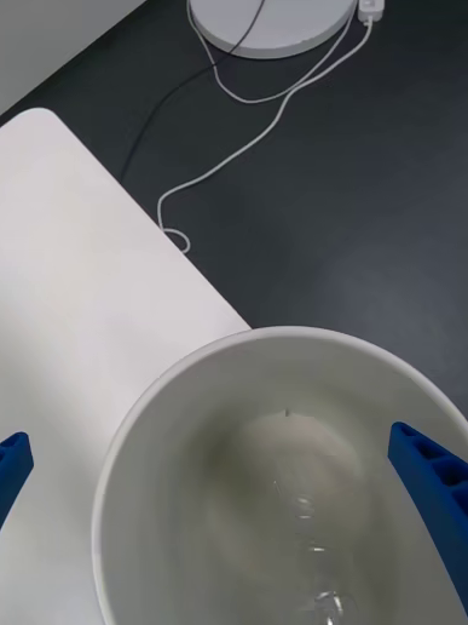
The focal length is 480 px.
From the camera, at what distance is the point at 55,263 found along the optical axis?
555mm

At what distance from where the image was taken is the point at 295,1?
152.6 centimetres

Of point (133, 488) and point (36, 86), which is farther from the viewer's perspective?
point (36, 86)

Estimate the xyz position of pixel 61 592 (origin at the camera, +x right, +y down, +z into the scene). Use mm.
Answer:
(-166, 269, 449)

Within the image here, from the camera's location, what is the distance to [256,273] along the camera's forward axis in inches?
51.56

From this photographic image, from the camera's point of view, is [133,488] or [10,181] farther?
[10,181]

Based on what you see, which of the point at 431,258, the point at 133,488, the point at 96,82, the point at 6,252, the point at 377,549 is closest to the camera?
the point at 133,488

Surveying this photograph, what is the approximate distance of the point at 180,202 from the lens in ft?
4.593

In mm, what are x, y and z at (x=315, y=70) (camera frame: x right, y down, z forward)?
(256, -765, 1498)

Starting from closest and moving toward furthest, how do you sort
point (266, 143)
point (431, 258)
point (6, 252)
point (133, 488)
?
point (133, 488) → point (6, 252) → point (431, 258) → point (266, 143)

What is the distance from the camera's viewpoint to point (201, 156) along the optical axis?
1.443 metres

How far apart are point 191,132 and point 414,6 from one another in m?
0.836

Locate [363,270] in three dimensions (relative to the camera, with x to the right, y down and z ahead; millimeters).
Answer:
(344, -112, 1283)

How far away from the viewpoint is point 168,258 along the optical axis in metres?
0.543

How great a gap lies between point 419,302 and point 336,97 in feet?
2.257

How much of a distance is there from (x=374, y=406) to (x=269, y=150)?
123.1 centimetres

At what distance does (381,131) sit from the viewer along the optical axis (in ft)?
4.616

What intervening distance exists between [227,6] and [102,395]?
1.532m

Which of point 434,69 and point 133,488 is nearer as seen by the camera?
point 133,488

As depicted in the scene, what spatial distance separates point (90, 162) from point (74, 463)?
36.3cm

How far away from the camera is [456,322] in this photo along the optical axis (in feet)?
3.990

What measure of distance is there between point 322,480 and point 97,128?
140.6 cm

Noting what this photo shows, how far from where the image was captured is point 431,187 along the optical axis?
133.7 cm
